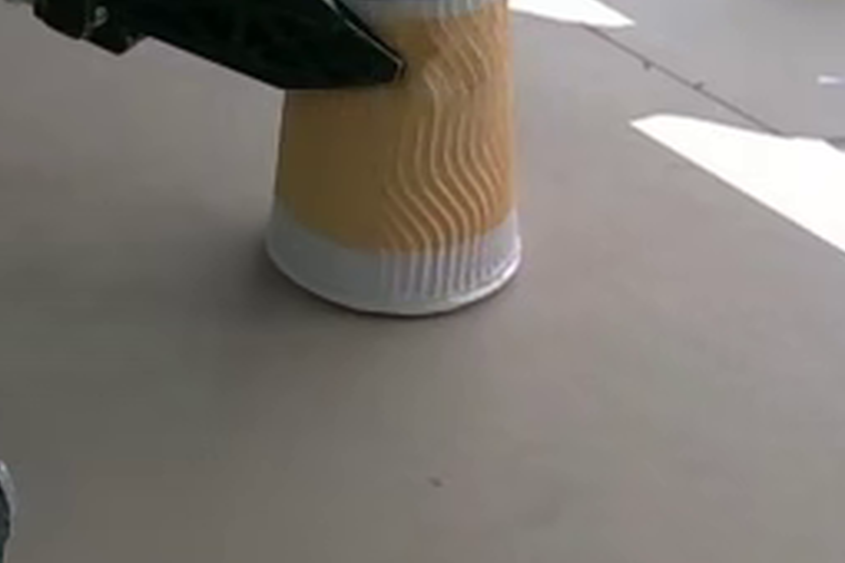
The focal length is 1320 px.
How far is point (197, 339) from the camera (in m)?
0.339
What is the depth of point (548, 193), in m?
0.397
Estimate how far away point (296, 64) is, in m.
0.313
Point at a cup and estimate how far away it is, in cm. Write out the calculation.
Location: (392, 197)
Endpoints: (283, 122), (515, 122)
Size in pixels = 515 - 283 = 232 px
True size ~ 6.0 cm
Depth = focal length * true size / size in pixels = 1320 * 6.0 / 232 = 34.1 cm
